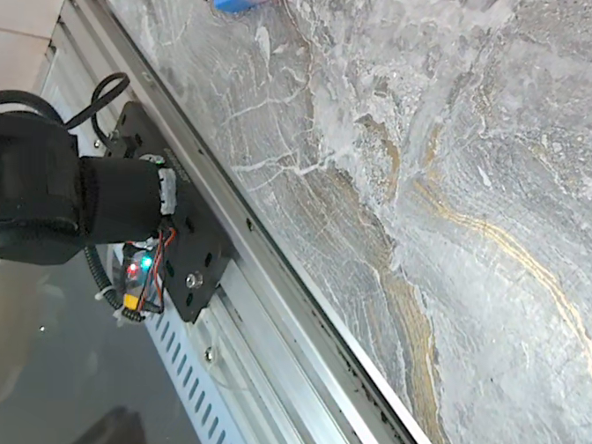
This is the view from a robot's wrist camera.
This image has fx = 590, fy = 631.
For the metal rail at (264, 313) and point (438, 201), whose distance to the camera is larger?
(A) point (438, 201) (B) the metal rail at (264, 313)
B
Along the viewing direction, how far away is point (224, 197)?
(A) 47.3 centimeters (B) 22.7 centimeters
A
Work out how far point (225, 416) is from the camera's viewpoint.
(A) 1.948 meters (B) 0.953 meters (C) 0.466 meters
C
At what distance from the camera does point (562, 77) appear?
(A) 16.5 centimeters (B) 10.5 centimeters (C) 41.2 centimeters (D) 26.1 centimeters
D
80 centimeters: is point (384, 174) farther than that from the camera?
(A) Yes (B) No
B
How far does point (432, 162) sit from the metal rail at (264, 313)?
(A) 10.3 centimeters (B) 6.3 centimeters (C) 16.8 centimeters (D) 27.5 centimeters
C
